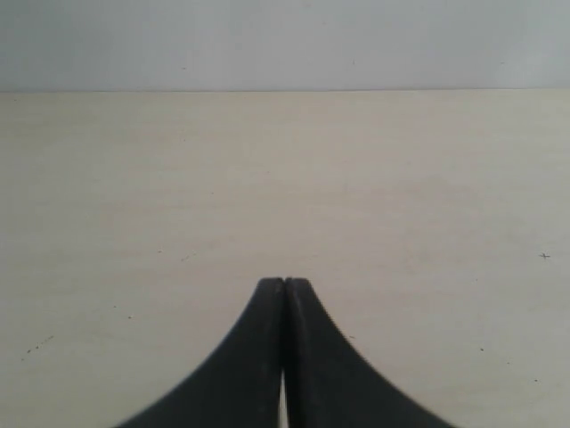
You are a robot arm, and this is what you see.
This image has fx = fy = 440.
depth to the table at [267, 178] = 48 centimeters
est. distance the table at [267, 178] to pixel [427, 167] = 19 centimeters
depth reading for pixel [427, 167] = 51 centimeters
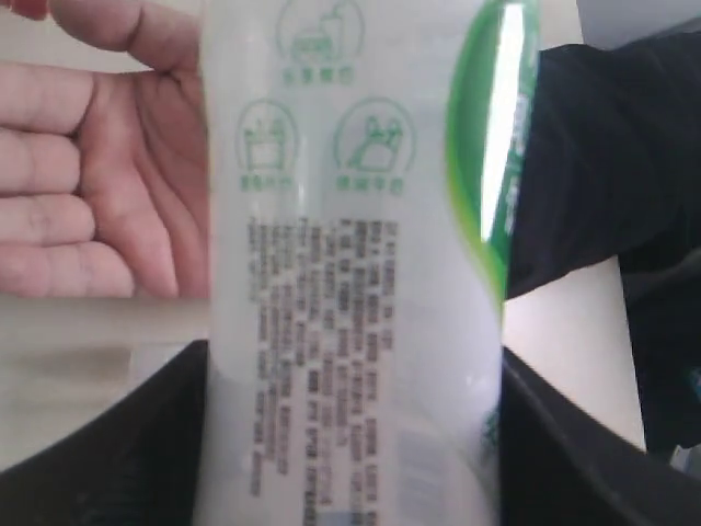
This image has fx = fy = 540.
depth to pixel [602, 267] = 55 centimeters
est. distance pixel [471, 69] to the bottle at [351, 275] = 3 centimeters
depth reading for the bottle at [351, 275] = 8 centimeters
